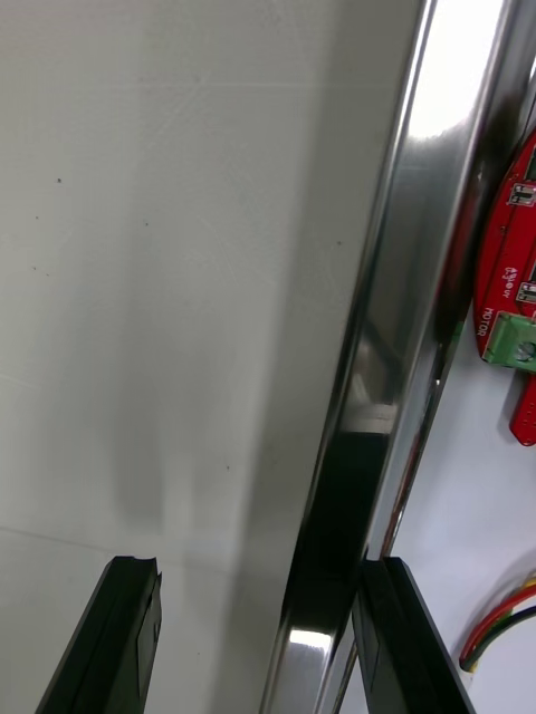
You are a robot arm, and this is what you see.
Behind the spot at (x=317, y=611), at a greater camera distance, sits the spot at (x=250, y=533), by 3.5 centimetres.
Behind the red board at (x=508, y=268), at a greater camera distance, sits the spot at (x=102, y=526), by 3.2 centimetres.
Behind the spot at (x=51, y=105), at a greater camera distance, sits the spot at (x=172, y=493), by 2.4 centimetres.
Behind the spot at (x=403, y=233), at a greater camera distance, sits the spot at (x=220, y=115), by 2.7 centimetres.
